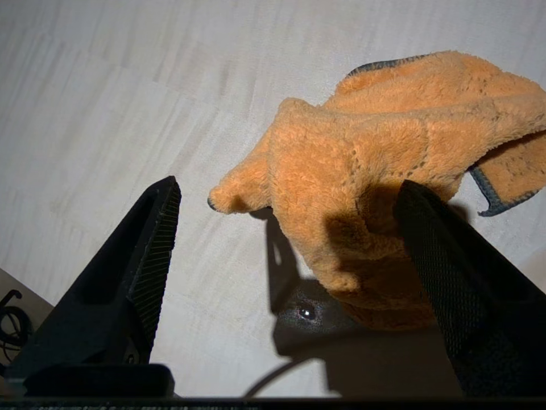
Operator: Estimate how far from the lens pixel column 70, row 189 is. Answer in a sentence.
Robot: The z-distance from the camera to pixel column 70, row 189 is 0.293m.
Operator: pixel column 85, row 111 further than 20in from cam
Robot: Nope.
